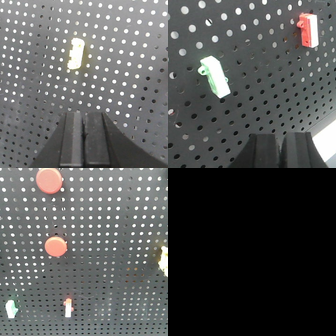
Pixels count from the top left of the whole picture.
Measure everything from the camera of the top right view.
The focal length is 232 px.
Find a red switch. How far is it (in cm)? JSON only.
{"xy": [307, 30], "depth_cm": 27.5}
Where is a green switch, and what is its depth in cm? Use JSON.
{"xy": [214, 76], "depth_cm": 21.7}
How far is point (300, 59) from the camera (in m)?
0.302
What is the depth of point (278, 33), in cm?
26.9
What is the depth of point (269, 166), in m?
0.083
